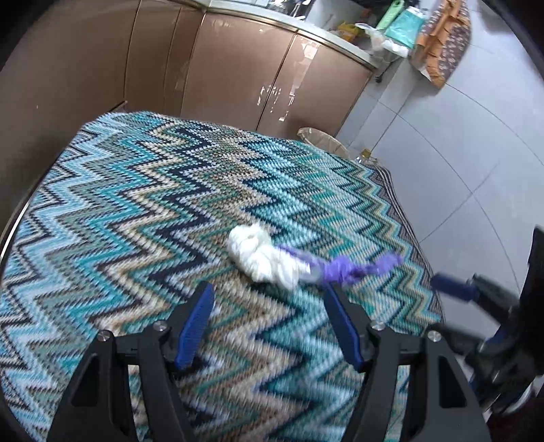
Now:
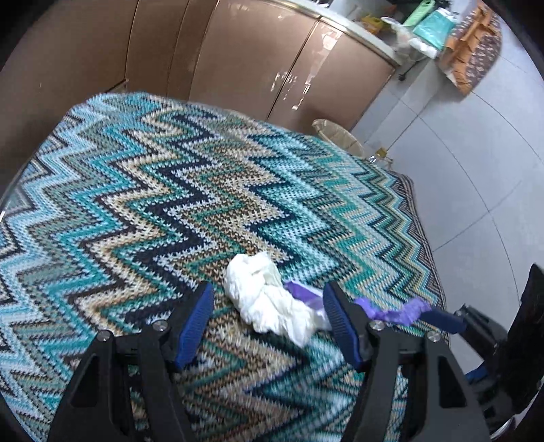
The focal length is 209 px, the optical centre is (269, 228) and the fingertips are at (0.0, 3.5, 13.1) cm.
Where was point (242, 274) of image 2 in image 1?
[241, 236]
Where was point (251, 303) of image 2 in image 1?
[248, 255]
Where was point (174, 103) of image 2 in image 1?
[175, 118]
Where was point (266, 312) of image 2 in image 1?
[261, 262]
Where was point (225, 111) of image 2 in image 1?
[217, 124]
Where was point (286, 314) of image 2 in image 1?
[276, 261]
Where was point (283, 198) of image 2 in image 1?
[270, 188]
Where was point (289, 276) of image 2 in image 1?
[279, 244]
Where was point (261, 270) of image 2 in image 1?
[255, 234]
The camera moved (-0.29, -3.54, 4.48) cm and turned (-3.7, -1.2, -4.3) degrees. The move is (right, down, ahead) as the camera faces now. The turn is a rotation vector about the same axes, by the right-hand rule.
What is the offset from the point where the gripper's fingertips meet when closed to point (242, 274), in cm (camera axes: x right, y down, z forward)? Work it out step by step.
Same point in image 1: (241, 236)
Lens distortion: small
With the camera's turn undone = (241, 236) rotated by (3.7, 1.2, 4.3) degrees = (245, 221)
Disparity in y = 221 - 274 = -53 px
Pixels from centre = 221 - 228 = -7 px
Depth = (focal length · move down - pixels from centre · move ahead) / disparity = (209 · (-3.54) - (-7) · 4.48) / (-53) = (-739.86 - (-31.36)) / (-53) = -708.5 / (-53) = 13.4 cm
Right of the camera = (x - centre x) · depth / focal length = (242 - 269) · 13.4 / 209 = -1.7 cm
Down from the camera = (y - centre y) · depth / focal length = (274 - 228) · 13.4 / 209 = 2.9 cm
Offset = (right, down, depth) - fingertips = (-1.7, 2.9, 13.4) - (0.0, 3.5, 13.1) = (-1.7, -0.6, 0.3) cm
Between the fingers? yes
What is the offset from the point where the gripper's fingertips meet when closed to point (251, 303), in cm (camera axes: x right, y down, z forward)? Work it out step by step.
Same point in image 1: (248, 255)
Lens distortion: small
With the camera's turn undone = (248, 255) rotated by (3.7, 1.2, 4.3) degrees = (251, 240)
Disparity in y = 240 - 303 = -63 px
Pixels from centre = 240 - 228 = 12 px
Depth = (focal length · move down - pixels from centre · move ahead) / disparity = (209 · (-3.54) - 12 · 4.48) / (-63) = (-739.86 - 53.76) / (-63) = -793.62 / (-63) = 12.6 cm
Right of the camera ≈ -1.1 cm
Down from the camera ≈ 4.7 cm
Offset = (right, down, depth) - fingertips = (-1.1, 4.7, 12.6) - (0.0, 3.5, 13.1) = (-1.1, 1.2, -0.5) cm
Between the fingers? maybe
